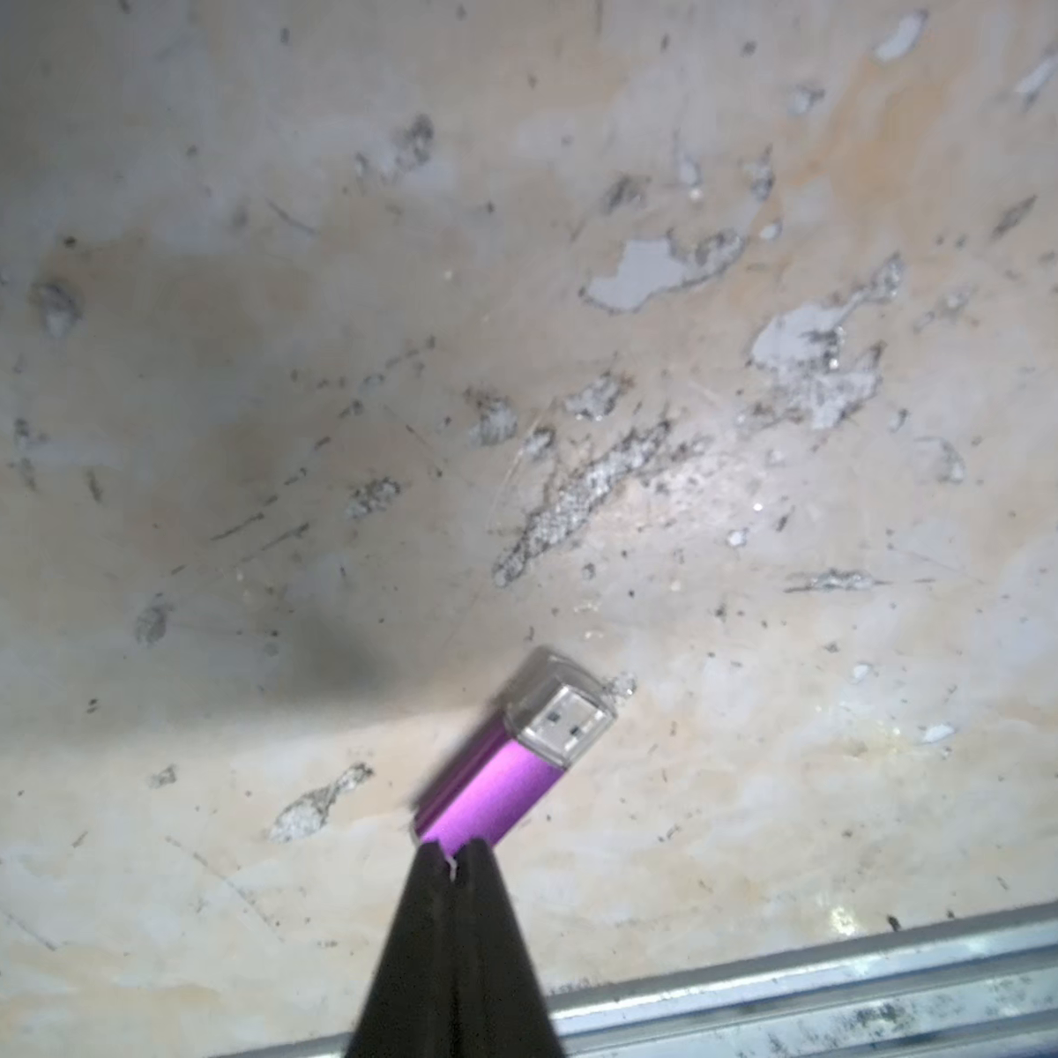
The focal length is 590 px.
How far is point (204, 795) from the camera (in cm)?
12.4
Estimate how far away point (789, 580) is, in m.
0.114
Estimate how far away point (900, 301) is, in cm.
9.5
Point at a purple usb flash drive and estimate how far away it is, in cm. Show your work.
Position in the image: (552, 718)
Endpoints: (476, 734), (545, 792)
Size in pixels = sqrt((545 - 476)**2 + (792 - 734)**2) = 90 px
Actual size ~ 1.8 cm
Distance from the camera = focal length * actual size / size in pixels = 590 * 1.8 / 90 = 11.8 cm
